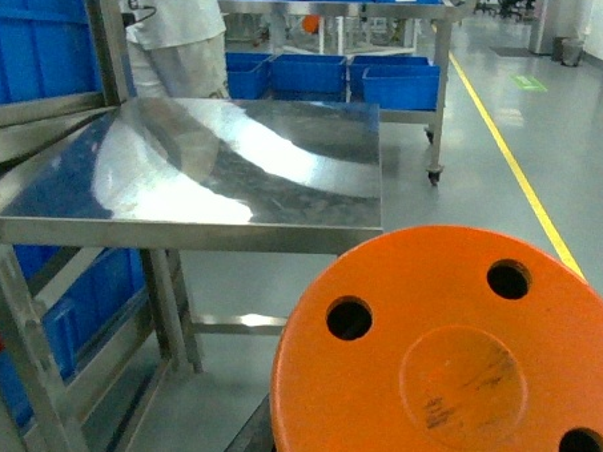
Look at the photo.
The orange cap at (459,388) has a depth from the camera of 6 cm.
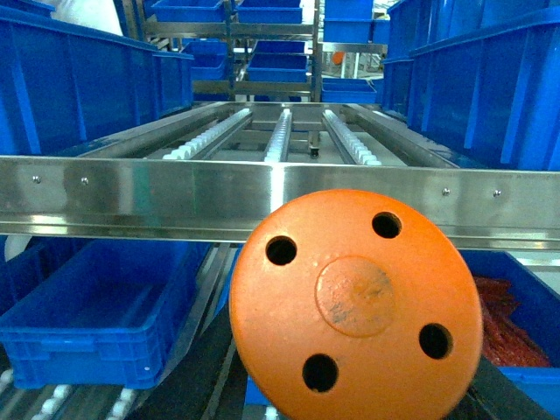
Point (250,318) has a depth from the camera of 6 cm.
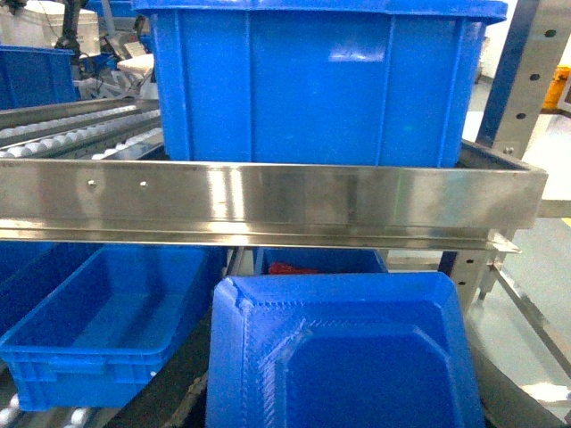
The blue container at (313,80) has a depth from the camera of 36 cm.
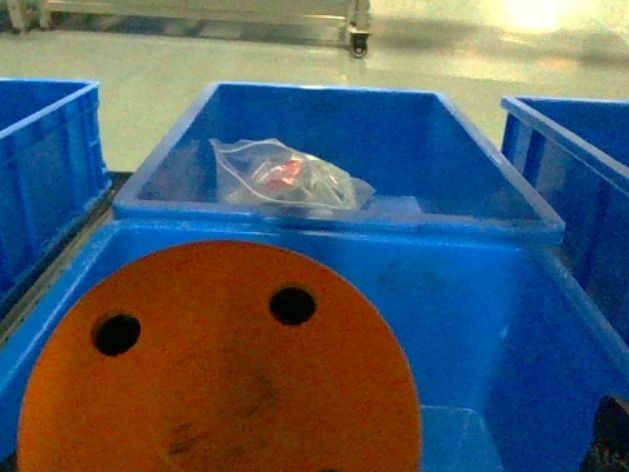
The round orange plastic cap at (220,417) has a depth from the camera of 6 cm.
